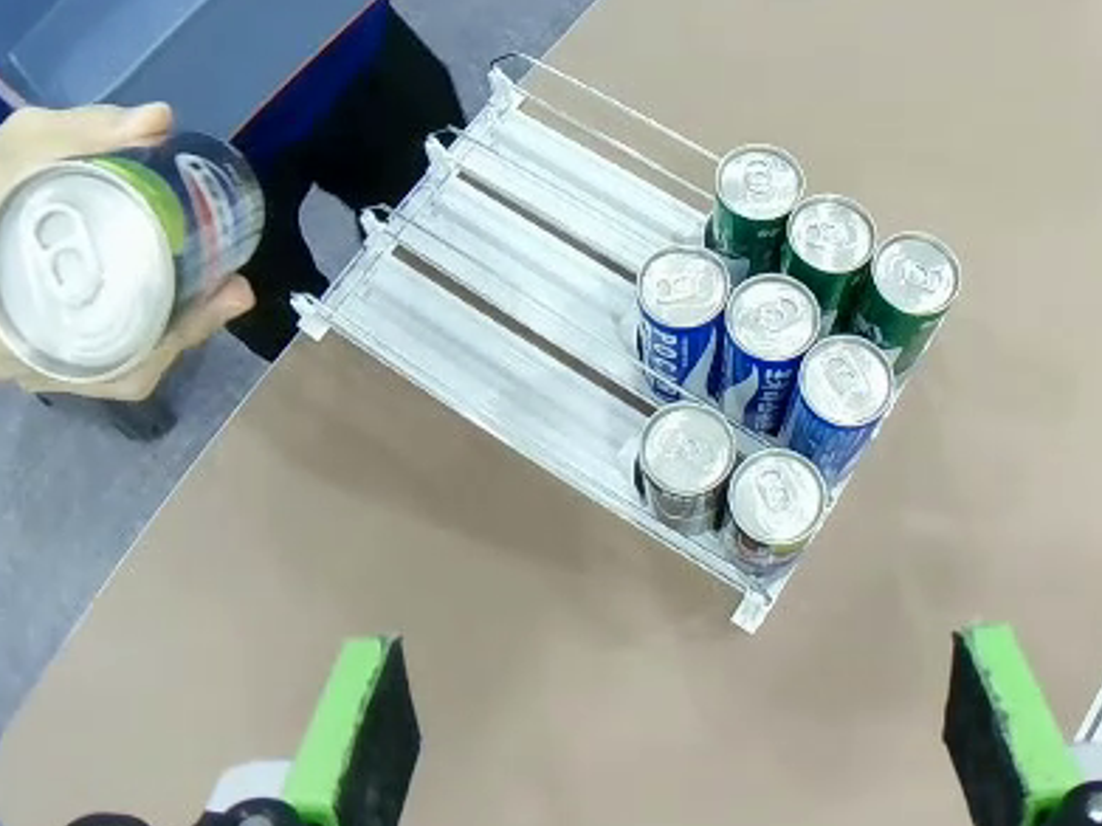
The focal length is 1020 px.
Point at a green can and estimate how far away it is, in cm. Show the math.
Location: (914, 283)
Edge pixels: (870, 283), (941, 318)
Apparent span = sqrt((941 - 870)**2 + (318 - 283)**2) = 79 px
Actual span ~ 4.4 cm
Distance from the camera = focal length * actual span / apparent span = 1020 * 4.4 / 79 = 56.8 cm
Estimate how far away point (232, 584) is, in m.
0.623
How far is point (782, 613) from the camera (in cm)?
62.5
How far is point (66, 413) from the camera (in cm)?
158.5
